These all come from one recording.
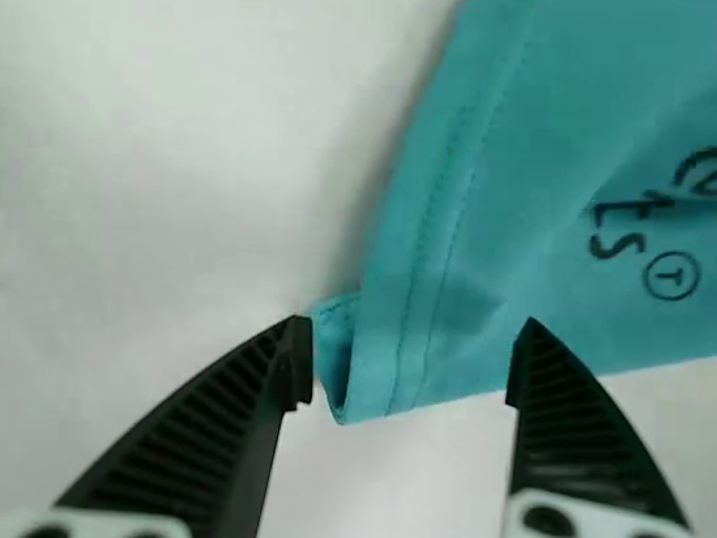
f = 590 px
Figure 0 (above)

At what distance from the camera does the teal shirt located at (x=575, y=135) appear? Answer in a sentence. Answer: I'd estimate 0.137 m.
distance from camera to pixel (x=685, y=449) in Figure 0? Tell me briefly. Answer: 0.174 m.
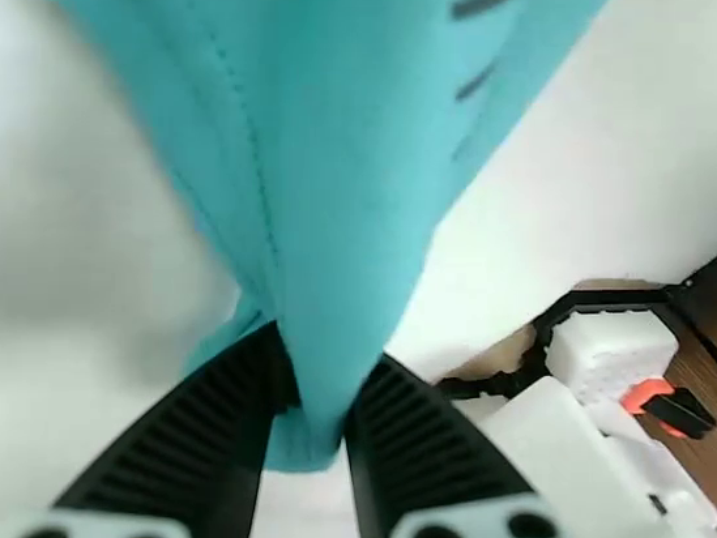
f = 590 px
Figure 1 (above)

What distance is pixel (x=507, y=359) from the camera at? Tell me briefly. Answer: Roughly 0.235 m.
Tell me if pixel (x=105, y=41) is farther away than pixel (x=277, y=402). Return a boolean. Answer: false
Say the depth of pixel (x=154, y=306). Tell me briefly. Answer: Close to 0.141 m.
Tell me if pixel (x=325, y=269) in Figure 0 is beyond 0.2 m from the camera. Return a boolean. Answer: false
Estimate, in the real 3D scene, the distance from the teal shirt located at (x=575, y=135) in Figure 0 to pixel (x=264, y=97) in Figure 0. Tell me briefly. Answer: Around 0.073 m.
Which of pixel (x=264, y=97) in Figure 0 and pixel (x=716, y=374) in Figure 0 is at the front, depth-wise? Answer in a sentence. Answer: That's pixel (x=264, y=97) in Figure 0.
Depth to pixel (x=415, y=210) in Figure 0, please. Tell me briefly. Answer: About 0.141 m.
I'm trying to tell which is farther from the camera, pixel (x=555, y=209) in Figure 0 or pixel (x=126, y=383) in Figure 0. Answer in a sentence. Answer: The more distant is pixel (x=126, y=383) in Figure 0.
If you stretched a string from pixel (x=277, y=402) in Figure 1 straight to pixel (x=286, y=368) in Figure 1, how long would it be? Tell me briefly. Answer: 0.007 m or so.
